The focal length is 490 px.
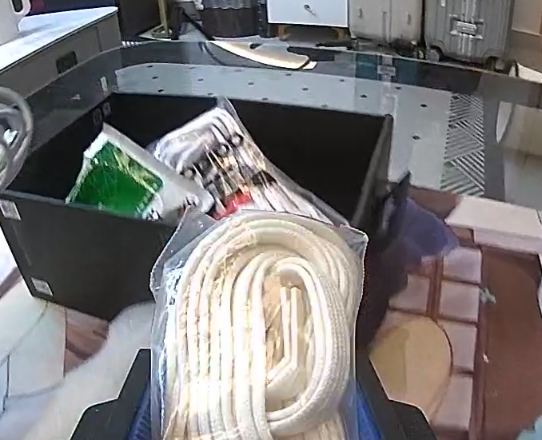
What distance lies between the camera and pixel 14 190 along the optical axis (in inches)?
8.87

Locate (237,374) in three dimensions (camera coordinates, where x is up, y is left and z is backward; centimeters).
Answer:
(-3.4, 0.7, -10.3)

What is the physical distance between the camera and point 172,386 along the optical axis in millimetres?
101

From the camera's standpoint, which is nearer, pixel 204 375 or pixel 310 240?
pixel 204 375

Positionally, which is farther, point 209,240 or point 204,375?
point 209,240

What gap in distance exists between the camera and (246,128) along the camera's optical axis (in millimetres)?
274

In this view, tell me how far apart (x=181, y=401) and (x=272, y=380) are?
0.020 metres

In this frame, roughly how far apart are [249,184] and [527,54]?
2222 mm

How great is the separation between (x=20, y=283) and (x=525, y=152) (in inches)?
15.72

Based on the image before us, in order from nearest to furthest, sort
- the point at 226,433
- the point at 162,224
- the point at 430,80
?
the point at 226,433, the point at 162,224, the point at 430,80

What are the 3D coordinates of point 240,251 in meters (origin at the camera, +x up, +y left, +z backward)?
(-0.008, 0.008, -0.123)

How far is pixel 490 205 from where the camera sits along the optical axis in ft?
1.017

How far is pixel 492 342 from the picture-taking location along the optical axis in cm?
22.0

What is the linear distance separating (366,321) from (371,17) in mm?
1833

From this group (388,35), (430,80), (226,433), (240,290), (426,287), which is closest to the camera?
(226,433)

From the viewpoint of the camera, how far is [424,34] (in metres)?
1.793

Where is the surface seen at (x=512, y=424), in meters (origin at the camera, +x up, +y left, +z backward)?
(-0.087, -0.106, -0.182)

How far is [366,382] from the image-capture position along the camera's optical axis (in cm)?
10.1

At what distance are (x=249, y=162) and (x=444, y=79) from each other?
36.3cm

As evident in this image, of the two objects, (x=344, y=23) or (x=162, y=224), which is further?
(x=344, y=23)

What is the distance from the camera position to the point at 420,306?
241 mm

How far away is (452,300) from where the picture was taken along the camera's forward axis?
243 mm

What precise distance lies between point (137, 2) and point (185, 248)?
7.911 feet
